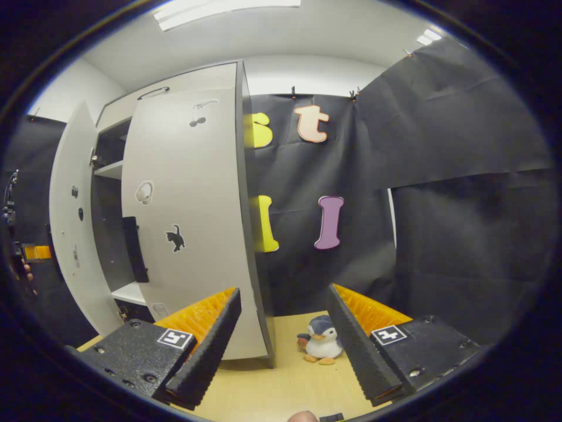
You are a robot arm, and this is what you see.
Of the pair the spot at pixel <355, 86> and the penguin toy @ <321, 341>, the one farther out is the spot at pixel <355, 86>.
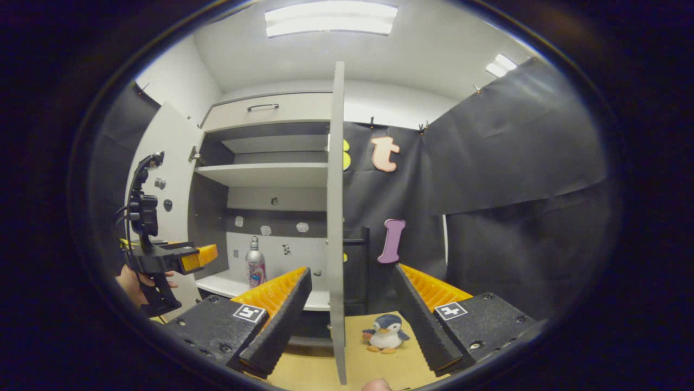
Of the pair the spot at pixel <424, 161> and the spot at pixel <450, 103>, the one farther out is the spot at pixel <450, 103>.
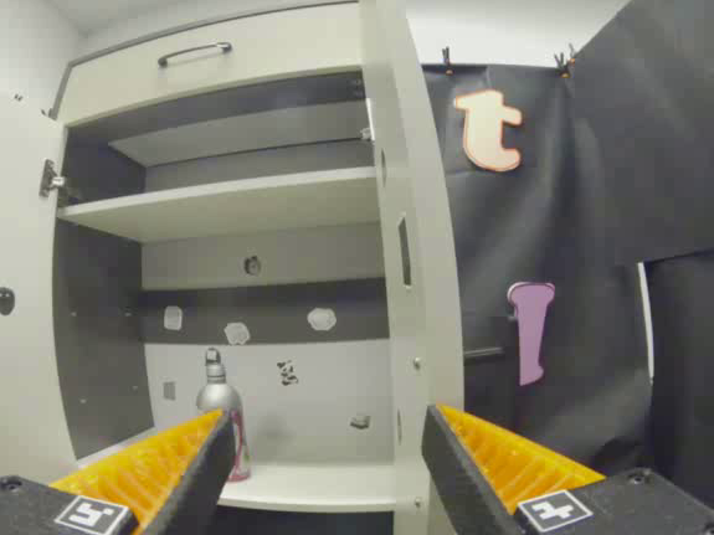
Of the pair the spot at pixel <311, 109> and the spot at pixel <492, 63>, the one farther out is the spot at pixel <492, 63>.
